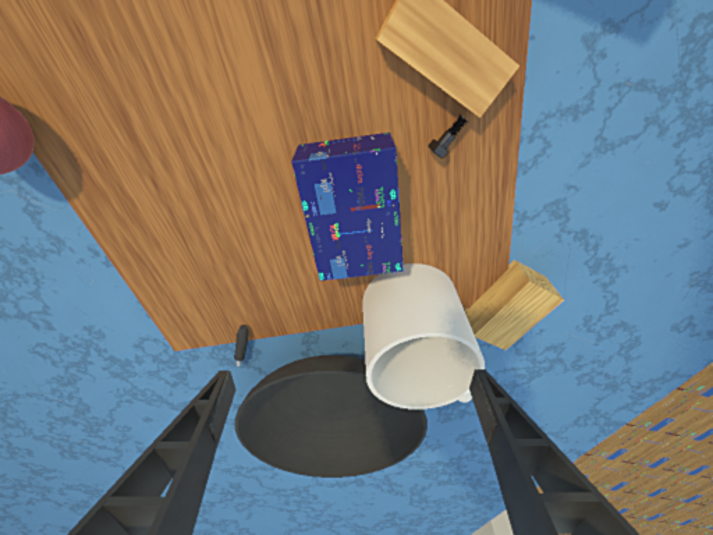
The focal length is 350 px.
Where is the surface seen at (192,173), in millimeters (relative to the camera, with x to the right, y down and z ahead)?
(-110, -63, 232)

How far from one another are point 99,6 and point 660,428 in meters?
2.608

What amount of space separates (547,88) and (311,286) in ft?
0.697

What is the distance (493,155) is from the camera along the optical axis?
0.229 m

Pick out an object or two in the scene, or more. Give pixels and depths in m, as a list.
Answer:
- block [447, 52]: 0.180 m
- bolt [446, 138]: 0.213 m
- plug [241, 344]: 0.313 m
- bowl [326, 421]: 0.389 m
- box [351, 205]: 0.210 m
- mug [419, 360]: 0.295 m

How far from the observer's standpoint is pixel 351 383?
35.7cm

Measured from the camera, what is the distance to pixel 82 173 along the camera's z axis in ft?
0.756

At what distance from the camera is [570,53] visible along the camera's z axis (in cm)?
19.9

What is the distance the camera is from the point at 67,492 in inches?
19.56

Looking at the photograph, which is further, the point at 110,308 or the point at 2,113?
the point at 110,308

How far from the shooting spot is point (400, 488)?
51.1 centimetres

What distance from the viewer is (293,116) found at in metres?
0.213

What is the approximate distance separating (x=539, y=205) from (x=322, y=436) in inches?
12.65

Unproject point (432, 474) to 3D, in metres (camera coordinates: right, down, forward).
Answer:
(0.107, 0.291, 0.488)

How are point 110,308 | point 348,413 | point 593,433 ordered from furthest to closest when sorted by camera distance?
point 593,433
point 348,413
point 110,308

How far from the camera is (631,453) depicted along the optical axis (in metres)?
1.989

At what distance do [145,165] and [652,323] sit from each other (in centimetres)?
44.5

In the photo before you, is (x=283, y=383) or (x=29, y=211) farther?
(x=283, y=383)
